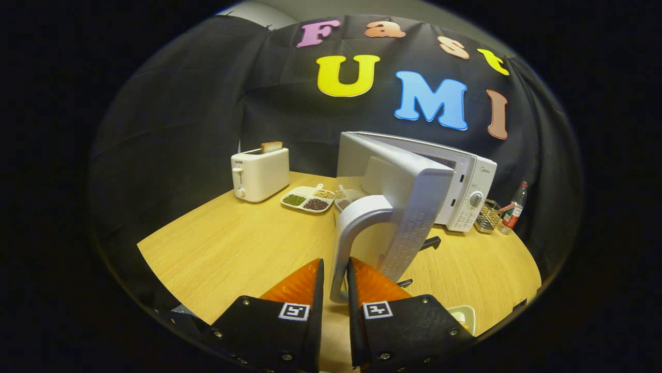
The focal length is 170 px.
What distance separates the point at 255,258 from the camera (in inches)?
11.40

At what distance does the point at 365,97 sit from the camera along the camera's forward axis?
26.05 inches

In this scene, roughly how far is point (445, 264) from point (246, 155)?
608 millimetres

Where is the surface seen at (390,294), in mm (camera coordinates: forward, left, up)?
(82, -33, -71)

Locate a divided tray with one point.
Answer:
[309, 198]

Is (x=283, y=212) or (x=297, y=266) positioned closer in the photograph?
(x=297, y=266)

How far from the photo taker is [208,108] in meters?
0.55

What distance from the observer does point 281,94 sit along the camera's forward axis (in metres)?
0.73

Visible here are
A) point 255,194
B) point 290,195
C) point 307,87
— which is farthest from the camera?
point 307,87

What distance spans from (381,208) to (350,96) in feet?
2.55

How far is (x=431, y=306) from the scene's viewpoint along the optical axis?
57mm

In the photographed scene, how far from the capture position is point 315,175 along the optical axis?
80.9 cm

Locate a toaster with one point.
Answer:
[259,173]

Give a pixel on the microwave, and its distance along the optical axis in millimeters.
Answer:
[466,181], 327 millimeters

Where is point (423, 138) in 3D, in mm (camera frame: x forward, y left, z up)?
(654, -398, 285)

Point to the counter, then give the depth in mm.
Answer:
(232, 243), 320 mm

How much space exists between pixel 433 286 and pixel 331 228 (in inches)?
11.01

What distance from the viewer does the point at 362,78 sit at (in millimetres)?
622

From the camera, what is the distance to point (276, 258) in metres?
0.29

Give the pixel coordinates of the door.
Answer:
(408, 202)

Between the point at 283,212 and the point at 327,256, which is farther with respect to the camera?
the point at 283,212

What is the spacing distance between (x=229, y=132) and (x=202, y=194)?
0.41m
